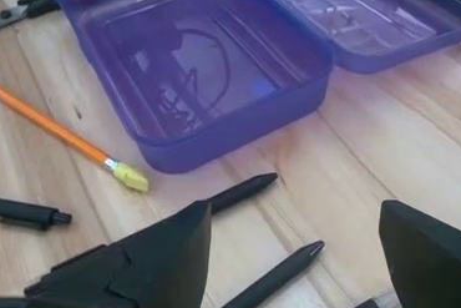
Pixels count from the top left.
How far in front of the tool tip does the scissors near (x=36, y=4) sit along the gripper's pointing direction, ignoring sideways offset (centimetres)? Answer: ~28.8 centimetres
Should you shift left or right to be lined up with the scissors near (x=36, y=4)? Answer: Left
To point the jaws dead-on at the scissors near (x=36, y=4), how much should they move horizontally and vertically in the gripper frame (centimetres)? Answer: 21.3 centimetres left, 4.8 centimetres up
